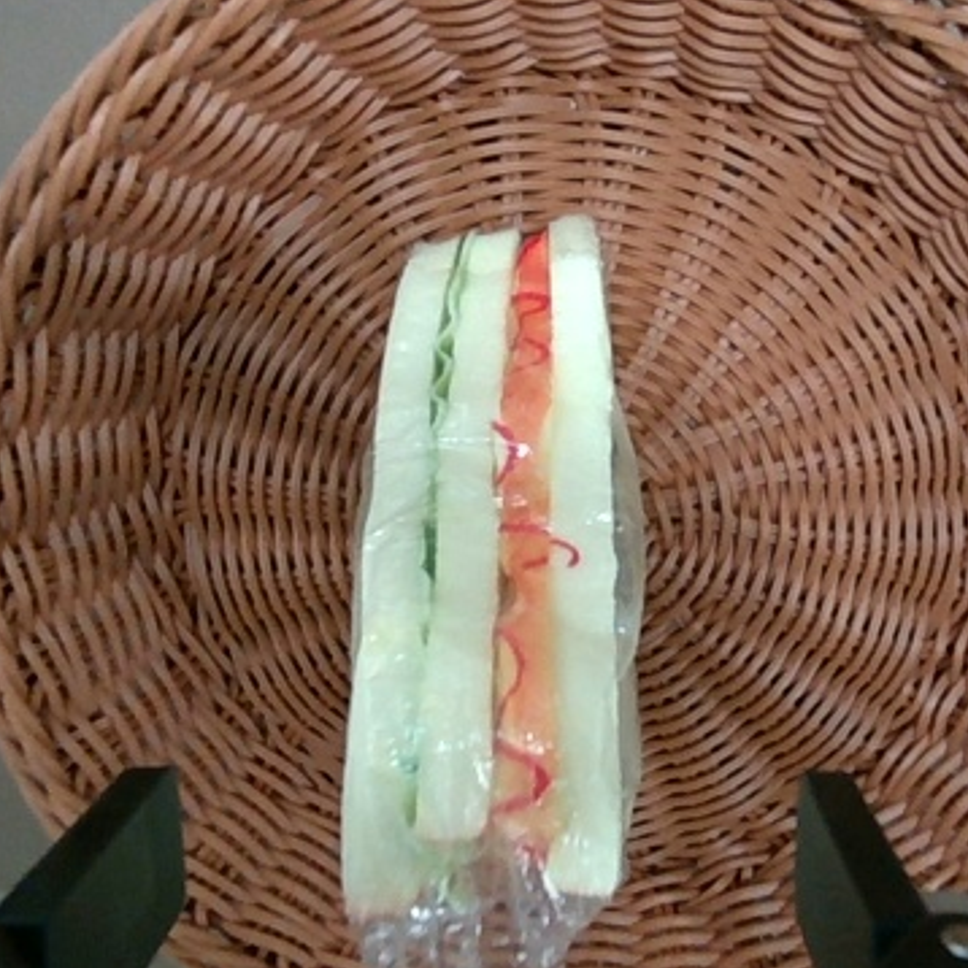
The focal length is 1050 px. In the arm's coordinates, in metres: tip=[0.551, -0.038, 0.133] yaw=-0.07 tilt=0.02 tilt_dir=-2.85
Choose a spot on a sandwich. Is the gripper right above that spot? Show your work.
Sandwich: at (493, 601)
Going straight down, the gripper lands at: (505, 744)
Gap right in the image ~ -0.003 m
Gap up in the image ~ 0.020 m
Image right, in the arm's axes = (cos(yaw), sin(yaw)) = (cos(-0.07), sin(-0.07)) = (0.998, -0.070)
Image up, in the arm's axes = (-sin(yaw), cos(yaw)) = (0.070, 0.998)
Move = gap right * image right + gap up * image up = -0.003 * (0.998, -0.070) + 0.020 * (0.070, 0.998) = (-0.002, 0.020) m
Goal = tip + move = (0.551, -0.038) + (-0.002, 0.020) = (0.549, -0.018) m
Length of the move = sqrt((-0.002)**2 + 0.020**2) = 0.02010 m
Lined up (within 0.02 m)? 0.02010 >= 0.02, so no
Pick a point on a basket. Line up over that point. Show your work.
Basket: at (920, 466)
Going straight down, the gripper lands at: (505, 744)
Gap right in the image ~ 0.100 m
Gap up in the image ~ 0.029 m
Image right, in the arm's axes = (cos(yaw), sin(yaw)) = (cos(-0.07), sin(-0.07)) = (0.998, -0.070)
Image up, in the arm's axes = (-sin(yaw), cos(yaw)) = (0.070, 0.998)
Move = gap right * image right + gap up * image up = 0.100 * (0.998, -0.070) + 0.029 * (0.070, 0.998) = (0.102, 0.022) m
Goal = tip + move = (0.551, -0.038) + (0.102, 0.022) = (0.653, -0.016) m
Length of the move = sqrt(0.102**2 + 0.022**2) = 0.104 m
Lined up to begin with (within 0.02 m)? 0.104 >= 0.02, so no
